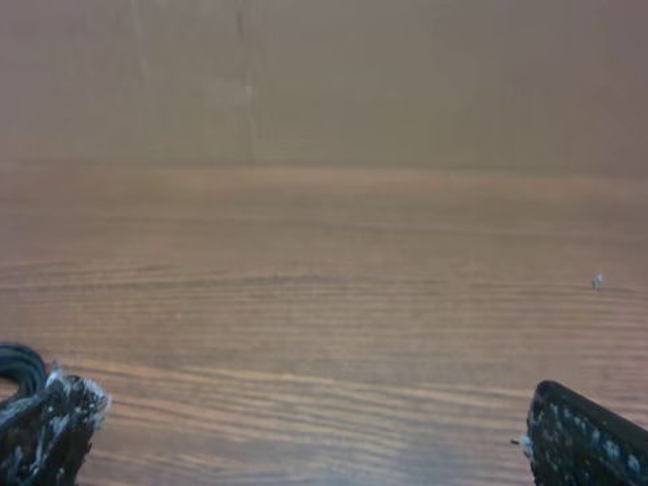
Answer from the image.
Find the distance between the point at (644, 320) and the camera. Answer in millimetres. Number only.
357
Estimate the camera's range to the point at (525, 200). Answer in millimetres. Number only.
531
What's farther from the viewpoint: the point at (299, 444) or the point at (569, 434)?
point at (299, 444)
If you measured straight from the point at (299, 444) to the point at (525, 200) with a ruler, what would you get in millimetres? Number only.
407
Compute the depth of the point at (65, 444) in camera coordinates. Answer in millimetres. Number only.
81
Could you estimate how far the point at (4, 242) is from the camera in millimetres? Number only.
477
Depth estimate for the point at (421, 240), please. Answer in millimetres. Number only.
461
